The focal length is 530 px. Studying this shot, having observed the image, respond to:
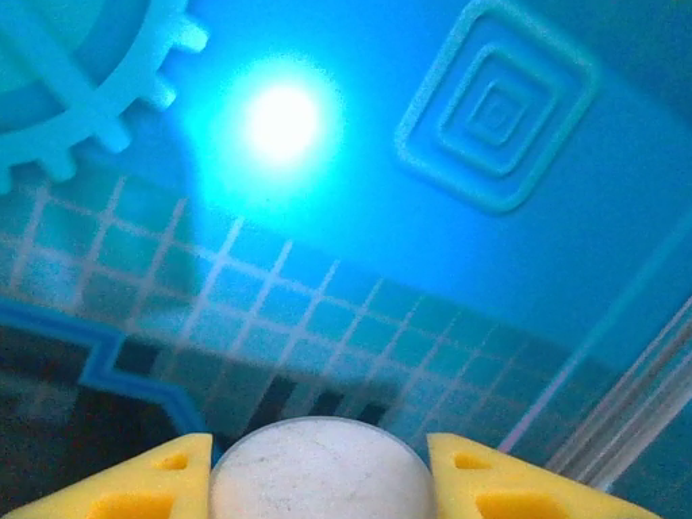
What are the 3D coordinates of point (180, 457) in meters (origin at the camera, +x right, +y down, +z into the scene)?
(-0.026, 0.031, 0.080)

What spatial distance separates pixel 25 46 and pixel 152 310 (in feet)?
0.562

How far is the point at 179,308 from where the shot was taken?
1.161ft

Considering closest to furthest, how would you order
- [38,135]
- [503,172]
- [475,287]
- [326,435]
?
1. [326,435]
2. [38,135]
3. [503,172]
4. [475,287]

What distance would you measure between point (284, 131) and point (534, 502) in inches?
11.08

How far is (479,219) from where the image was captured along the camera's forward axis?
0.383 meters

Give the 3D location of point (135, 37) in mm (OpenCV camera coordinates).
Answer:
(-113, -119, 277)

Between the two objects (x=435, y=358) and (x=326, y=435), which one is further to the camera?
(x=435, y=358)

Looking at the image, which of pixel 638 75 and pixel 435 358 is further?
pixel 435 358

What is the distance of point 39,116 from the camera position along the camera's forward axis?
0.281m

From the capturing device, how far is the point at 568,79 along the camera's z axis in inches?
13.85

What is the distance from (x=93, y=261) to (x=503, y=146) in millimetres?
278

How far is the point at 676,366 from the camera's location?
0.463m

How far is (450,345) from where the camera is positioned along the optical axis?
431 mm

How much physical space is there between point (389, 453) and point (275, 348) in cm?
31.3

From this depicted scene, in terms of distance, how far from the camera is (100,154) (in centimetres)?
29.8

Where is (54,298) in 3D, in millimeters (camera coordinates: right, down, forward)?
(-186, 25, 326)

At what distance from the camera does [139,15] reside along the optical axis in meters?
0.274

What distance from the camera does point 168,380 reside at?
1.235 ft

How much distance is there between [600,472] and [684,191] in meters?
0.265

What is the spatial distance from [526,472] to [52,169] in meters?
0.304

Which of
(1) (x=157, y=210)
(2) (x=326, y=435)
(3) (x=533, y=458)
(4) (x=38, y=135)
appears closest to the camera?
(2) (x=326, y=435)

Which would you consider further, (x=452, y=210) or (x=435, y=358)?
(x=435, y=358)
